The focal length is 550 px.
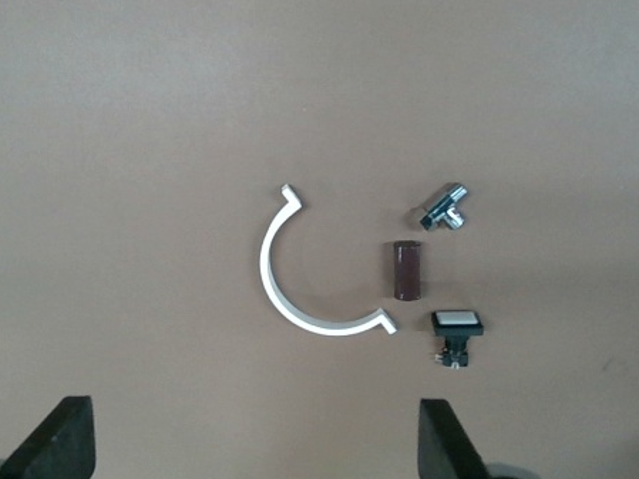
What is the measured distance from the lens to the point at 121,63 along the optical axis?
0.582 meters

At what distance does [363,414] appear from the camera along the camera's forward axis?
661 mm

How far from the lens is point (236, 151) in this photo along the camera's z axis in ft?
1.966

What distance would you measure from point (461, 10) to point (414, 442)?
1.600 feet

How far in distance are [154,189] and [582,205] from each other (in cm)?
46.6

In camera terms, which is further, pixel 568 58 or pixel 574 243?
pixel 574 243

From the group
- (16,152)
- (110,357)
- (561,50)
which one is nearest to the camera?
(561,50)

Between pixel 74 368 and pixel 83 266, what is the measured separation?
0.132 meters

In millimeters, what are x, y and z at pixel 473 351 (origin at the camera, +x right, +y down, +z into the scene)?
(174, 127, 640)

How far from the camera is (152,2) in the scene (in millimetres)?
567

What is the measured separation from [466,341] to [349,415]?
164mm

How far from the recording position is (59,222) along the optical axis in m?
0.624

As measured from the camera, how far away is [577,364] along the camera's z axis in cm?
63.8

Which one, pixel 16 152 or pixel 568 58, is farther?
pixel 16 152

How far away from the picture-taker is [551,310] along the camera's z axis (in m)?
0.625

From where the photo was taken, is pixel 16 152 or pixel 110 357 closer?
pixel 16 152

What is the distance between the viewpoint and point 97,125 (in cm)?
59.8

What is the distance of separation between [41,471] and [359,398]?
56.7 cm

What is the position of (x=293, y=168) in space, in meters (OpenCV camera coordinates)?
(-0.028, -0.078, 0.601)

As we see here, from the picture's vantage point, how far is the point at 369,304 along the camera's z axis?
2.073ft

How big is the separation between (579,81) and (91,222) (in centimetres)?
55.1

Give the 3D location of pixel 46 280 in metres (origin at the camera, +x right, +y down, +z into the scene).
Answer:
(-0.325, 0.049, 0.640)

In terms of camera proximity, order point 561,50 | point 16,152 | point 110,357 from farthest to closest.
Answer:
point 110,357 → point 16,152 → point 561,50
